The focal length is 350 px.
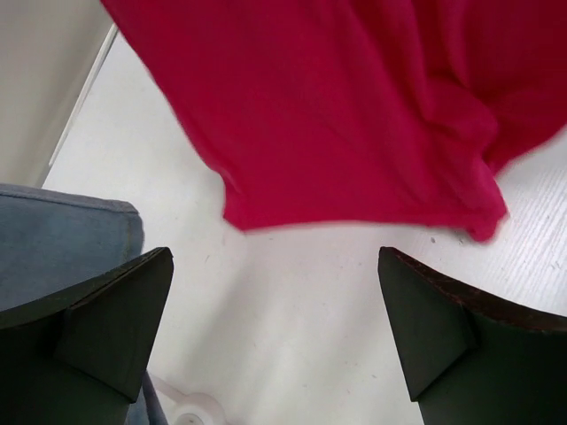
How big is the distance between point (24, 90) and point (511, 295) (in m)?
0.611

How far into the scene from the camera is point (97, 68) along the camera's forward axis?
48.3cm

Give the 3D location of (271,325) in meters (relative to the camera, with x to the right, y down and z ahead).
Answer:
(-0.016, 0.120, 0.387)

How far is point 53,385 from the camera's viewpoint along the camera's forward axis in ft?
0.249

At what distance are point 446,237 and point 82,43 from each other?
1.744 feet

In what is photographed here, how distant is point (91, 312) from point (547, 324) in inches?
4.08

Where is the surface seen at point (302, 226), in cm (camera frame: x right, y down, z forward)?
(1.9, 1.0, 39.1)

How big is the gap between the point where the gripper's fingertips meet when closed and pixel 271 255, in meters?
0.248

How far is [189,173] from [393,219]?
0.817 ft

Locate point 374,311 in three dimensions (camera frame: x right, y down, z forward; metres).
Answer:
(0.093, 0.099, 0.365)

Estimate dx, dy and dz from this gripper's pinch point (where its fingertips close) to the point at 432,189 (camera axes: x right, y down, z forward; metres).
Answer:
(0.142, -0.042, 0.171)

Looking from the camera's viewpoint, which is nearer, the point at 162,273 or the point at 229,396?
the point at 162,273

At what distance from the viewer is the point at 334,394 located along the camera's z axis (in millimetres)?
364

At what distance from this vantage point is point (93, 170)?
46.3 centimetres

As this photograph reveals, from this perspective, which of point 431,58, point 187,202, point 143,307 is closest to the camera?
point 143,307

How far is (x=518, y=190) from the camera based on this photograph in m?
0.346

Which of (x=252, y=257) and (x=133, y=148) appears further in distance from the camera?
(x=133, y=148)

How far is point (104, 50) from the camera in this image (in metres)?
0.485

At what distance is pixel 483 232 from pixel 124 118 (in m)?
0.449

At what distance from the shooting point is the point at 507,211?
0.346 m

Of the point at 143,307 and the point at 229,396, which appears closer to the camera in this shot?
the point at 143,307

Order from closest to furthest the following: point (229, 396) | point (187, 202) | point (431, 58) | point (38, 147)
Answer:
1. point (431, 58)
2. point (229, 396)
3. point (187, 202)
4. point (38, 147)

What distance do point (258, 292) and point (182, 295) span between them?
0.313 feet

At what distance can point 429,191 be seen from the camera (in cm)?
32.1

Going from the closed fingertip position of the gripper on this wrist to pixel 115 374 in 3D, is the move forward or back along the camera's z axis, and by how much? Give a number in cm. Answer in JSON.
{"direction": "back", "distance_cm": 4.6}

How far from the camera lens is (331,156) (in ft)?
1.049

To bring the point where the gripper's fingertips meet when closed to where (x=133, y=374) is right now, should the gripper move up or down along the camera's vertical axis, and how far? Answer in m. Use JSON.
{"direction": "down", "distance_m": 0.036}
